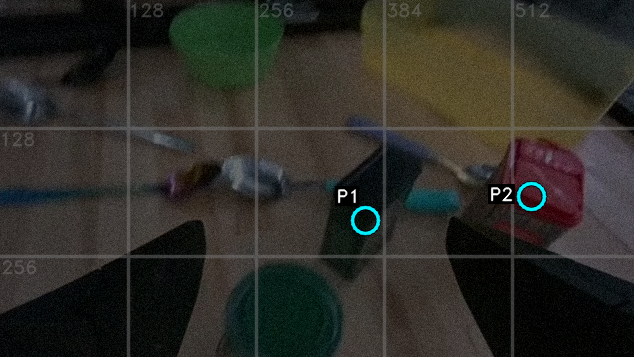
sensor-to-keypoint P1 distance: 21.5 centimetres
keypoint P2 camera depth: 23.1 centimetres
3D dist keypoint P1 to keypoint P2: 10.4 centimetres
